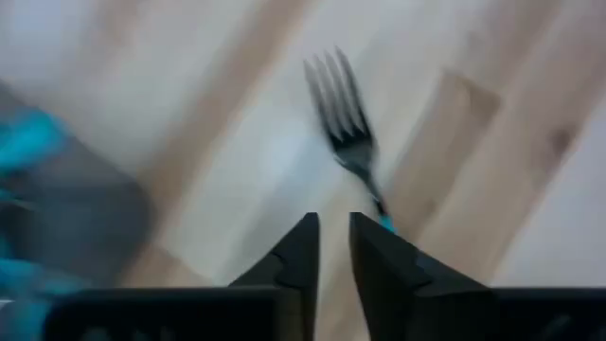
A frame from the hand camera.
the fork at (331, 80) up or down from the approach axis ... up
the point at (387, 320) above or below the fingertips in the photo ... below
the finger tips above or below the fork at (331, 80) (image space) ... below
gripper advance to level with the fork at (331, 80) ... 11 centimeters
